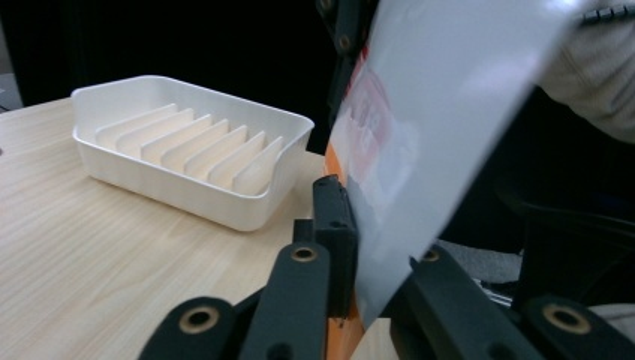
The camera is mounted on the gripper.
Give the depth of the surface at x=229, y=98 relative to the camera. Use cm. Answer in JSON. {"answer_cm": 41.6}
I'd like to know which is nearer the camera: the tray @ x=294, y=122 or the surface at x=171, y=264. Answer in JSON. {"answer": "surface at x=171, y=264"}
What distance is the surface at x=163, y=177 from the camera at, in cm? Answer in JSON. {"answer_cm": 31.7}
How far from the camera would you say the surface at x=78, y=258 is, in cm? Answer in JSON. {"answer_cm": 26.5}
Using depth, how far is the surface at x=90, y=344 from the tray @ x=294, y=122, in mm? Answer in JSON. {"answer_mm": 280}
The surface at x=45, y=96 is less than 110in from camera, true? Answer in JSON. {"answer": true}
